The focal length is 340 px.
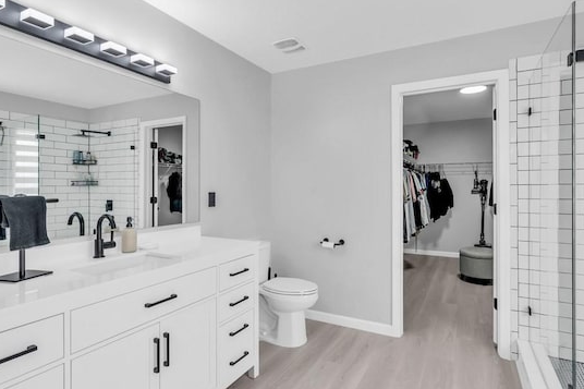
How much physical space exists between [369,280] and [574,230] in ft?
4.93

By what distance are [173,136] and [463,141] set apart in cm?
471

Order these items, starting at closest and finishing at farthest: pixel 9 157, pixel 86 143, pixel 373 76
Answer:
pixel 9 157 < pixel 86 143 < pixel 373 76

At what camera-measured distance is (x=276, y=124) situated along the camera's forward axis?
3.32 meters

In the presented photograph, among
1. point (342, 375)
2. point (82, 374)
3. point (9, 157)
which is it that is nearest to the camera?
point (82, 374)

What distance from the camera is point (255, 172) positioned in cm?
311

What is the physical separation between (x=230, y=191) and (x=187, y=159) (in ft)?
1.71

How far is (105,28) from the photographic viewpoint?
1.90 m

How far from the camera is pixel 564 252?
1.78m

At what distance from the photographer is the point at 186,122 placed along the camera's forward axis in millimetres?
2377

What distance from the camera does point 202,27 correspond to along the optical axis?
2.40m

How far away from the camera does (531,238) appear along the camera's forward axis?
7.40 ft

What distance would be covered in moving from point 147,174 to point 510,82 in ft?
8.27

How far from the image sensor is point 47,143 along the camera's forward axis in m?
1.66

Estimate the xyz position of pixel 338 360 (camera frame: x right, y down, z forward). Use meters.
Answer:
(0.33, 1.16, 2.41)

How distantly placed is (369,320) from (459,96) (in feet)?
9.36

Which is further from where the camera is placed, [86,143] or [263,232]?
[263,232]

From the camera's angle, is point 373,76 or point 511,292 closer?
point 511,292

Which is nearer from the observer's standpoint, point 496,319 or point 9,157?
point 9,157

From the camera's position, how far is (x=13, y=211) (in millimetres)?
1382

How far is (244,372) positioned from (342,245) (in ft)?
4.33

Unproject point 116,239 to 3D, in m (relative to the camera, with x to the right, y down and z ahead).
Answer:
(-0.99, 0.25, 1.99)

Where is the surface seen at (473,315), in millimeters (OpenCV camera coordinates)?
(1696, 1126, 3119)
